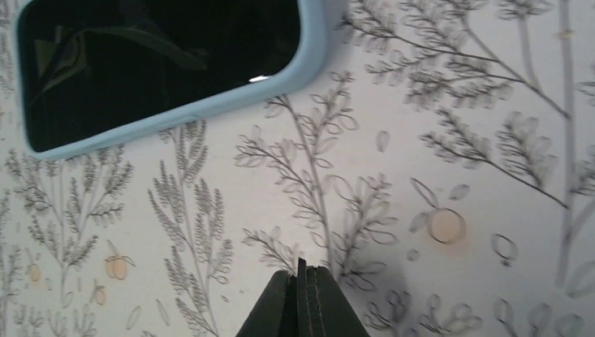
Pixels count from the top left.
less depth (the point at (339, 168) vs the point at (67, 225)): the point at (339, 168)
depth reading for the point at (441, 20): 8.9 centimetres
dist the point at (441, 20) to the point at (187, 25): 7.9 centimetres
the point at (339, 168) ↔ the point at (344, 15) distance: 4.5 centimetres
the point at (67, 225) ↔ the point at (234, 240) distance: 10.1 centimetres
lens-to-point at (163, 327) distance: 13.9 centimetres
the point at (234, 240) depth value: 12.1 centimetres
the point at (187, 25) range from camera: 11.6 centimetres
